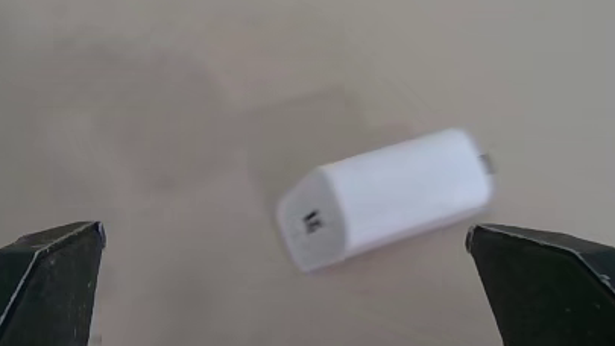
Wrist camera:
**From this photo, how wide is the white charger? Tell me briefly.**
Close to 0.023 metres.

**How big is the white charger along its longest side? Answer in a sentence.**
It's 0.058 metres long.

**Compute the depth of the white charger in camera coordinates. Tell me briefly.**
About 0.144 metres from the camera.

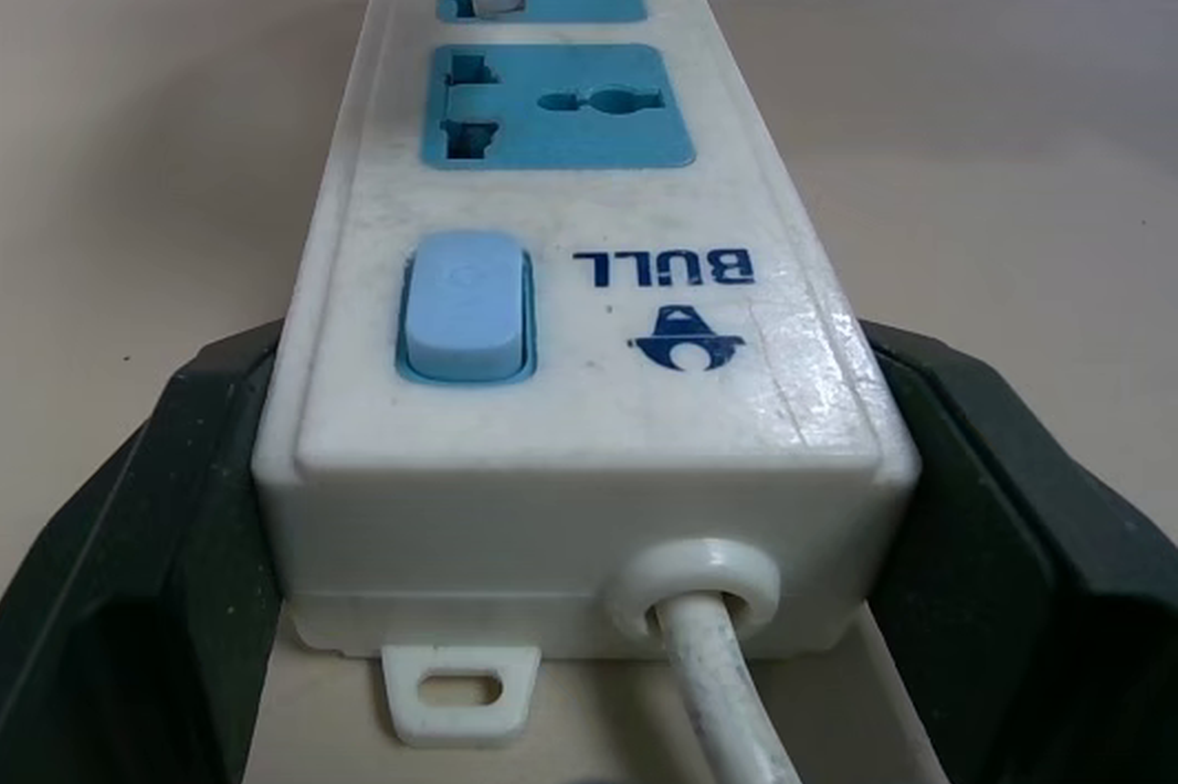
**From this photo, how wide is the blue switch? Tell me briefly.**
Close to 0.012 metres.

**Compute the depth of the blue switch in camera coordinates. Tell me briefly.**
About 0.078 metres from the camera.

